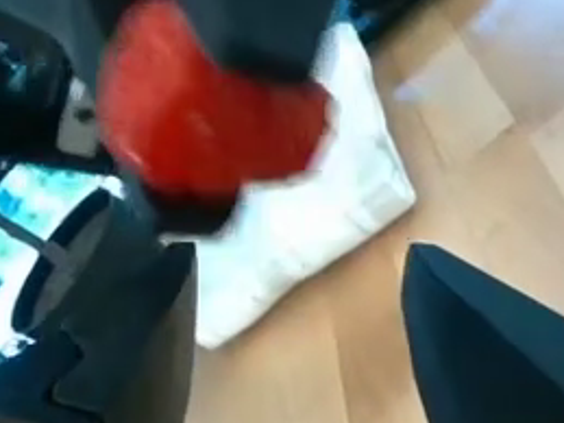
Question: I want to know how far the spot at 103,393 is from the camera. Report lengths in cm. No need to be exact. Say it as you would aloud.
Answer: six centimetres

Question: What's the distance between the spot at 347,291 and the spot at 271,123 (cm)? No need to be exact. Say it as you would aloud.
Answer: thirty-three centimetres

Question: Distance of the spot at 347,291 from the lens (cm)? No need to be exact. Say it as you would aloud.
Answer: forty-one centimetres

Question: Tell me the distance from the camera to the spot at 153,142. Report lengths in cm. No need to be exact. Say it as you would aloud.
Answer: eight centimetres

